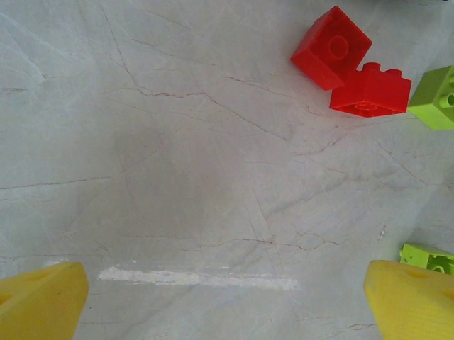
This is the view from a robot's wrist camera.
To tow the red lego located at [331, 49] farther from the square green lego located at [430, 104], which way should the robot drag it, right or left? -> left
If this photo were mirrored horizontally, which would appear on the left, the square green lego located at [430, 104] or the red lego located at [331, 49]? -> the square green lego
